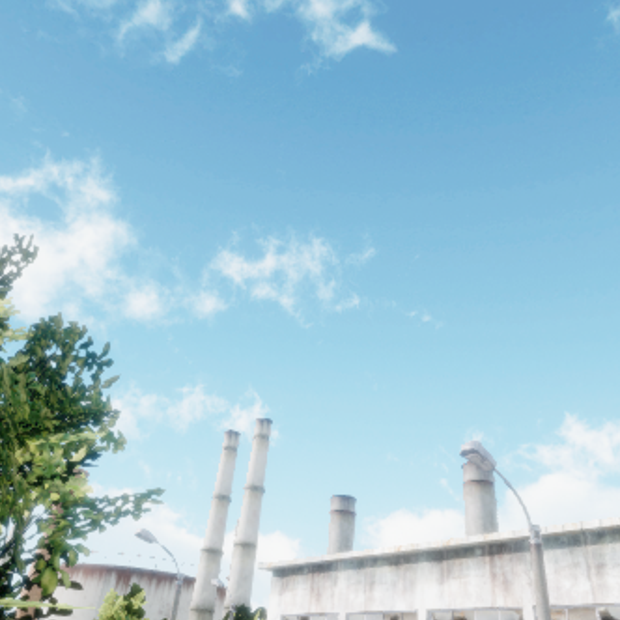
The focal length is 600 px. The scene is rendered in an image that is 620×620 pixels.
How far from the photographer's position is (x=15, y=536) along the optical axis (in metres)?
4.76

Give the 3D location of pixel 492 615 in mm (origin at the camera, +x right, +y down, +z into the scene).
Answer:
(6617, 11159, 21990)

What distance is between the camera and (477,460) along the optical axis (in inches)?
541

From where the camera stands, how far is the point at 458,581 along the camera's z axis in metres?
20.3

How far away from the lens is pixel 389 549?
22.6 m

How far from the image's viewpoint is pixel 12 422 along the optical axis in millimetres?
5289

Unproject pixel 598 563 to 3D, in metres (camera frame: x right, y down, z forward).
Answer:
(8.17, 7.21, 17.11)

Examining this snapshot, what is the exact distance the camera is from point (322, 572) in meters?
25.4

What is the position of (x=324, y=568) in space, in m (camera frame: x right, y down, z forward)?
(0.59, 10.97, 25.44)

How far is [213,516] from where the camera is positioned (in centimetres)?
7260

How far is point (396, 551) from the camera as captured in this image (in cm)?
2229

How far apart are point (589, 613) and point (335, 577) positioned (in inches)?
378

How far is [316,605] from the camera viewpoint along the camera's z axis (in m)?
24.9
